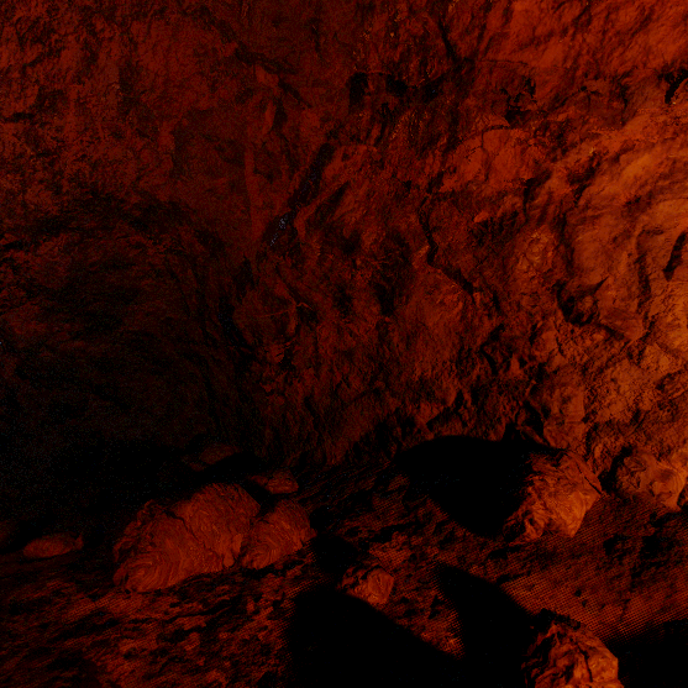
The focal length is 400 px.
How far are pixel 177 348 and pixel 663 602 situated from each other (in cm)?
241

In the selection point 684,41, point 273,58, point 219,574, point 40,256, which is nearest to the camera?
point 219,574

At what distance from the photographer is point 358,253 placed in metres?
1.86

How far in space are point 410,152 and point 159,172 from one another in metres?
1.32

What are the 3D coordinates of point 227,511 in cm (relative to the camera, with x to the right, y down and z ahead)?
(-38, 55, 129)

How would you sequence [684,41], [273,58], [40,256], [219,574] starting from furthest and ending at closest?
[40,256], [273,58], [684,41], [219,574]

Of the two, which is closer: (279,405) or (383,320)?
(383,320)

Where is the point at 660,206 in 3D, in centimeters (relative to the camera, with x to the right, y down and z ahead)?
(107, -46, 131)

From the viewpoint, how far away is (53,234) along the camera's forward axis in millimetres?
2185

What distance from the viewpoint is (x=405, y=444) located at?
1734 millimetres

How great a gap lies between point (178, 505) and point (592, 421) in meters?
1.34

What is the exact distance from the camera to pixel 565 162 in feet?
4.82

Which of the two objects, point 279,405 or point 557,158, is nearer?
point 557,158

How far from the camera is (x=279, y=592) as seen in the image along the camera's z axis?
1134 mm

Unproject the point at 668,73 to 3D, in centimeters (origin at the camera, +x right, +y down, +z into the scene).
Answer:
(111, -92, 132)

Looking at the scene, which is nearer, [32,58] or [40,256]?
[32,58]

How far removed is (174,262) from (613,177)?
2.13 meters

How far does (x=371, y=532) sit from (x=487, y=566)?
0.41 metres

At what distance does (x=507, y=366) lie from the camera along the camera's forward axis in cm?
147

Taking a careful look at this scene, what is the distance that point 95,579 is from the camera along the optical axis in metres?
1.16

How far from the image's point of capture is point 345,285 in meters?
1.89

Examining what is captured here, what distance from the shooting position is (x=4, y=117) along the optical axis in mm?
2027

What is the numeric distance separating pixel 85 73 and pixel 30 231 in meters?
0.85
